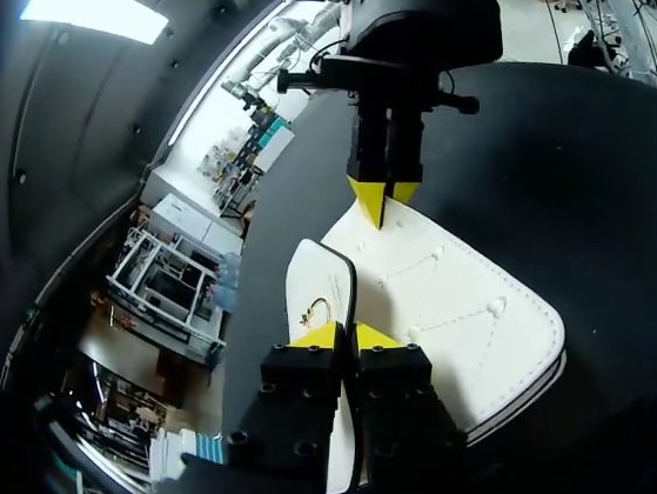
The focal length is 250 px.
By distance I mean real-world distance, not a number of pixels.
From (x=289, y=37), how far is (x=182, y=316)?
329.2cm

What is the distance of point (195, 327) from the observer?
2.993 meters

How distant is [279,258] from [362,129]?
1.162 feet

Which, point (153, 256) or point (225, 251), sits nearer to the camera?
point (153, 256)

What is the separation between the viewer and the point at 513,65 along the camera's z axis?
188mm

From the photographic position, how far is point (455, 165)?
0.687 ft

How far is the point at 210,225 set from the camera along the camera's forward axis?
4625mm

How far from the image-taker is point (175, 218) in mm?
4000

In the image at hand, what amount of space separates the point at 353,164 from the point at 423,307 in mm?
103

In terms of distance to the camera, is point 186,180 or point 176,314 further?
point 186,180

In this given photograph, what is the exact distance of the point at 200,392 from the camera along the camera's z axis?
300.6 centimetres

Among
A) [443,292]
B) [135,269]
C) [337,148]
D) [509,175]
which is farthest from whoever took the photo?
[135,269]

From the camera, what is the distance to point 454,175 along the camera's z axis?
0.205 metres

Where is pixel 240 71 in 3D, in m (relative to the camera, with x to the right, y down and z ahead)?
(-0.569, -1.072, 1.187)

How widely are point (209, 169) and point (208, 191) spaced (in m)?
0.496

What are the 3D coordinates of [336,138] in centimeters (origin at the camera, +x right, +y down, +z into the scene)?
(1.8, -27.8, 59.6)

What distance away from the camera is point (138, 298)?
2355 mm

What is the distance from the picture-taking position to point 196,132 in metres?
4.687

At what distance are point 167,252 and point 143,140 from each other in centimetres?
278.3

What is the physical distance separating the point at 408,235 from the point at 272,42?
1.564m

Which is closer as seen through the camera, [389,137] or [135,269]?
[389,137]

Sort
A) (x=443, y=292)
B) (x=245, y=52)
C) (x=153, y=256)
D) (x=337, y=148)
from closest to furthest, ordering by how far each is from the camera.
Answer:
(x=443, y=292), (x=337, y=148), (x=153, y=256), (x=245, y=52)

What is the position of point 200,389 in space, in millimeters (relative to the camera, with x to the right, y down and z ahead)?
(-2031, 2237, 3044)
